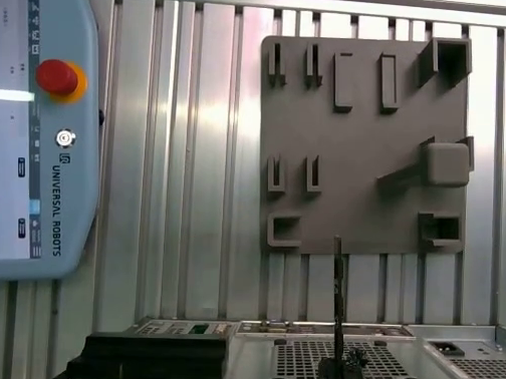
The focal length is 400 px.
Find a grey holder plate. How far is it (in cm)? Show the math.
Location: (367, 152)
Edges: (366, 253), (368, 41)
Apparent span = √((368 − 366)² + (253 − 41)²) = 212 px
Actual span ≈ 21.5 cm
Distance = focal length × actual span / apparent span = 400 × 21.5 / 212 = 40.6 cm
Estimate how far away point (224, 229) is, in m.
0.390
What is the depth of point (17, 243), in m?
0.347
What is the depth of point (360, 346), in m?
0.317
